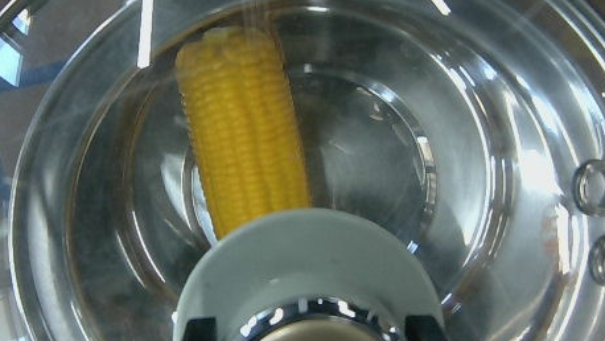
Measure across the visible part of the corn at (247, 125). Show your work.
Real span ~ 4.8 cm
Endpoints: (192, 138), (295, 115)
Apparent span = sqrt((295 - 192)**2 + (138 - 115)**2) = 106 px
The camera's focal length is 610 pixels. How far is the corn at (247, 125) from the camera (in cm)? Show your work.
Distance = focal length * real span / apparent span = 610 * 4.8 / 106 = 27.6 cm
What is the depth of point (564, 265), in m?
0.233
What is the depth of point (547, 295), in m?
0.237
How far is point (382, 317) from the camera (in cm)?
13.8
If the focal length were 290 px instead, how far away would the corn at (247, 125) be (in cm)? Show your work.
Distance = focal length * real span / apparent span = 290 * 4.8 / 106 = 13.1 cm
